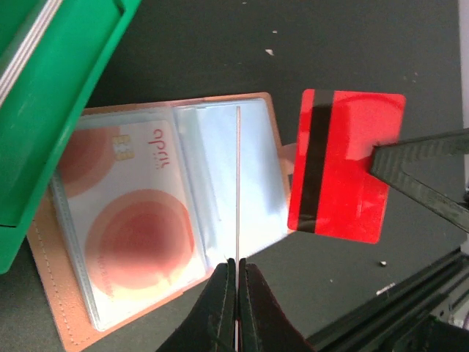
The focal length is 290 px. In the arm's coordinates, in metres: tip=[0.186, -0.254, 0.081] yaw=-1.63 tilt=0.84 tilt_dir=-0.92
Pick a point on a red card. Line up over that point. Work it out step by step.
Red card: at (338, 201)
Where the gripper would land: (157, 250)
Offset right in the picture ≈ 0.091 m
Offset up in the picture ≈ 0.024 m
Picture right, in the arm's axes = (cos(yaw), sin(yaw)) = (cos(-1.63), sin(-1.63)) = (-0.059, -0.998)
Picture up, in the arm's axes = (-sin(yaw), cos(yaw)) = (0.998, -0.059)
Move = offset right × picture right + offset up × picture up = 0.091 × (-0.059, -0.998) + 0.024 × (0.998, -0.059) = (0.019, -0.092) m
Goal = tip + move = (0.186, -0.254) + (0.019, -0.092) = (0.205, -0.346) m
Distance to move = √(0.019² + (-0.092)²) = 0.094 m
Lined up before the move (within 0.02 m)? 0.094 ≥ 0.02, so no
